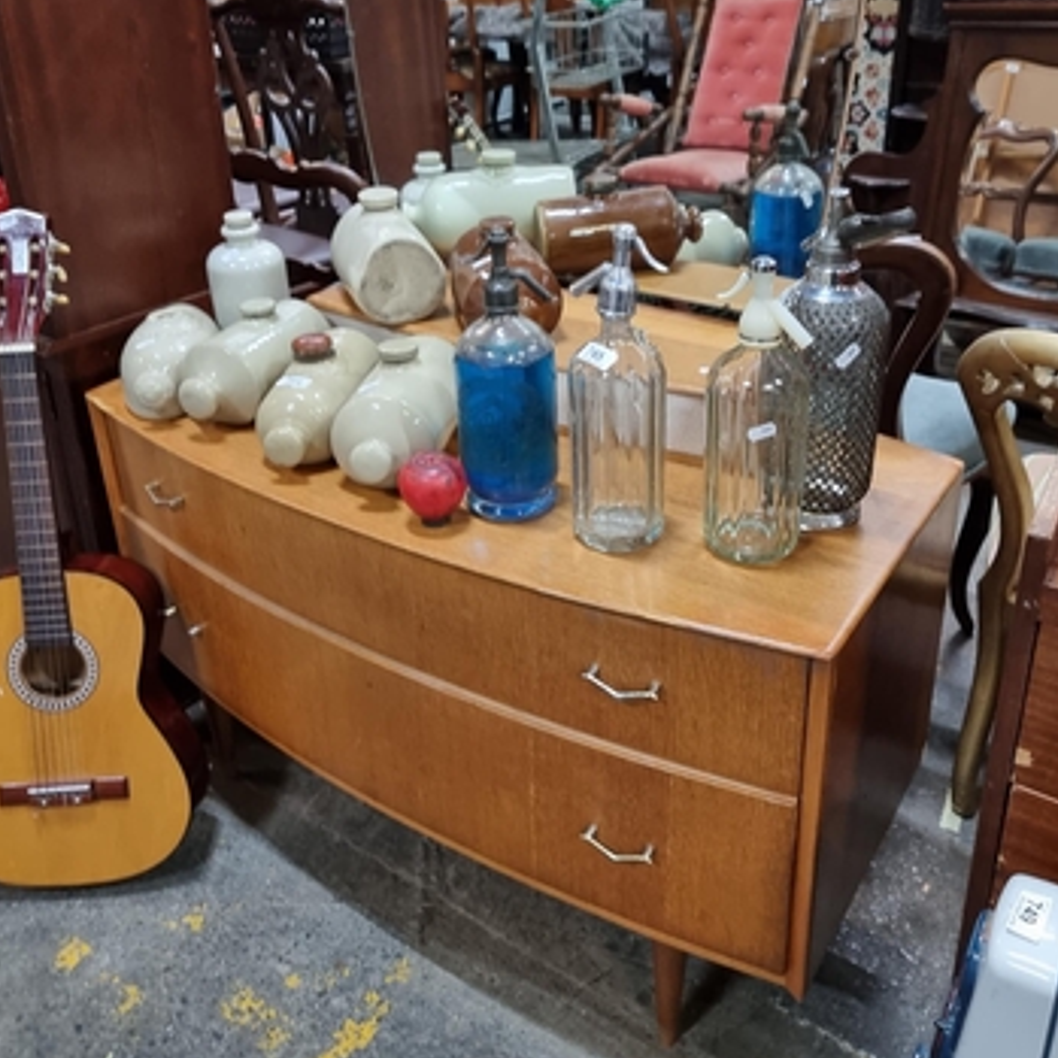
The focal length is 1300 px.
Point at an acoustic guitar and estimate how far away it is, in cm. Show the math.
Position in the image: (59, 659)
Endpoints: (10, 210), (83, 883)
Span in the image = √((83 − 10)² + (883 − 210)²) = 677 px
True span ≈ 90.2 cm
Depth = focal length × true span ÷ span in the image = 1300 × 90.2 ÷ 677 = 173.2 cm
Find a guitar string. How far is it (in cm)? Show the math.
Position in the image: (40, 583)
Endpoints: (22, 353), (56, 783)
Span in the image = √((56 − 22)² + (783 − 353)²) = 431 px
True span ≈ 56.5 cm
Depth = focal length × true span ÷ span in the image = 1300 × 56.5 ÷ 431 = 170.4 cm
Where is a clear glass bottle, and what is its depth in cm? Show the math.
Position in the image: (841, 362)
Endpoints: (835, 525), (847, 189)
Span in the image = √((847 − 835)² + (525 − 189)²) = 336 px
True span ≈ 34.9 cm
Depth = focal length × true span ÷ span in the image = 1300 × 34.9 ÷ 336 = 135.0 cm
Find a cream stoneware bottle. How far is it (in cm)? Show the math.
Position in the image: (398, 410)
Endpoints: (353, 477), (441, 338)
Span in the image = √((441 − 353)² + (477 − 338)²) = 165 px
True span ≈ 19.0 cm
Depth = focal length × true span ÷ span in the image = 1300 × 19.0 ÷ 165 = 149.7 cm
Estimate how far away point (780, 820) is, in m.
1.330
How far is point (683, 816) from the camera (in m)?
1.381
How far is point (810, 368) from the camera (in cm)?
134.9
